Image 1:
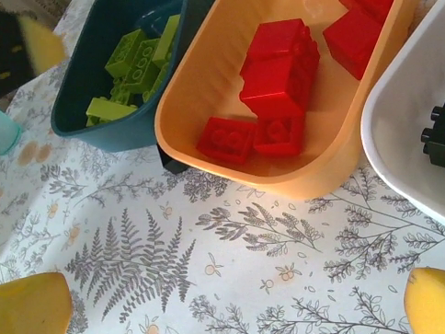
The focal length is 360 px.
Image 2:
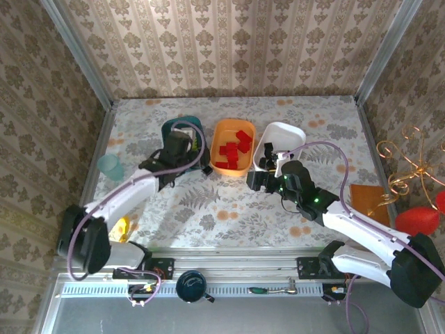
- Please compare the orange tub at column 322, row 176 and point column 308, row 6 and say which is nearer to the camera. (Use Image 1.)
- The orange tub at column 322, row 176
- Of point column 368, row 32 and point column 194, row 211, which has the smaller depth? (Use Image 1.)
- Point column 368, row 32
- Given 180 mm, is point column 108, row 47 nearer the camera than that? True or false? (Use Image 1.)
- False
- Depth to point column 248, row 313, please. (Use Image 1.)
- 255 mm
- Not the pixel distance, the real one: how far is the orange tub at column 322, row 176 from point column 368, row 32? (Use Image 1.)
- 122 mm
